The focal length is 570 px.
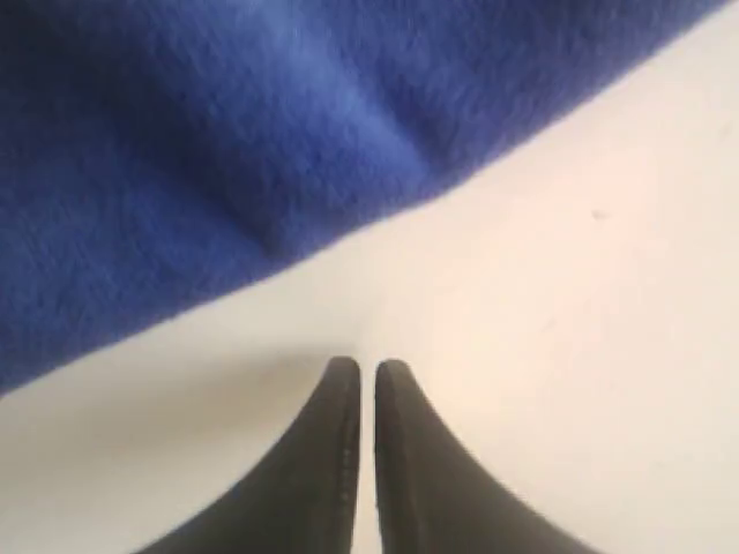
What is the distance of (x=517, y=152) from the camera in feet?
0.36

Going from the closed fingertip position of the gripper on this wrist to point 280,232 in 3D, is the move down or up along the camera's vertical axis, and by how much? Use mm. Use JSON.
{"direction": "up", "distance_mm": 35}

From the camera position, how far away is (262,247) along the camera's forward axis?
0.10 metres

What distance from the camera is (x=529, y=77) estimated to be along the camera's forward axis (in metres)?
0.10

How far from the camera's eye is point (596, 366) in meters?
0.15

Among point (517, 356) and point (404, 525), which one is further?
point (517, 356)

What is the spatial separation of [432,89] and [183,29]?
0.130 ft

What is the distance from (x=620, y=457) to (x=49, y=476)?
0.15 m

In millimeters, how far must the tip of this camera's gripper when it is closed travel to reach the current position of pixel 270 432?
27

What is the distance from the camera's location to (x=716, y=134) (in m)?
0.12

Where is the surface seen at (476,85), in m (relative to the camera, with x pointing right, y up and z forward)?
(0.018, 0.028, 0.096)

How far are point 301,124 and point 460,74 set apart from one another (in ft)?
0.09

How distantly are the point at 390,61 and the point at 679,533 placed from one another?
0.21 metres

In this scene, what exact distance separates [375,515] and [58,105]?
0.13m

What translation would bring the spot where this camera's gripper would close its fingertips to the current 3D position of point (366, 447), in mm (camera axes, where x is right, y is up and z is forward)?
(0, -17, 23)

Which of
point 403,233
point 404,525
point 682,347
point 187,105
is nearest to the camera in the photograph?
point 404,525

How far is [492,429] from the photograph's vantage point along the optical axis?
151mm

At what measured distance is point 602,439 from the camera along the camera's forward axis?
16.5 cm

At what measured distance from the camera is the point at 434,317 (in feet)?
0.41

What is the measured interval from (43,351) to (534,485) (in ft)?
0.45

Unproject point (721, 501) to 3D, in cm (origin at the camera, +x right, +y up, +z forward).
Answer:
(12.6, -8.9, 20.5)

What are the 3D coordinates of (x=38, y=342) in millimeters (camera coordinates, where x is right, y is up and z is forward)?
(-57, -16, 100)

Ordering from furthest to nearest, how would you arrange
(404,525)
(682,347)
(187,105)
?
1. (682,347)
2. (187,105)
3. (404,525)

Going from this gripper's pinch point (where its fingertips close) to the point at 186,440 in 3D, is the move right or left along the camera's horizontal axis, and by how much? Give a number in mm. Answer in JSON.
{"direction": "left", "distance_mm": 40}

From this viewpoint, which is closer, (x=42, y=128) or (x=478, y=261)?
(x=42, y=128)

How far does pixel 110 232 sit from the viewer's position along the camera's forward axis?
9.5 centimetres

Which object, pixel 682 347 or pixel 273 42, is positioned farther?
pixel 682 347
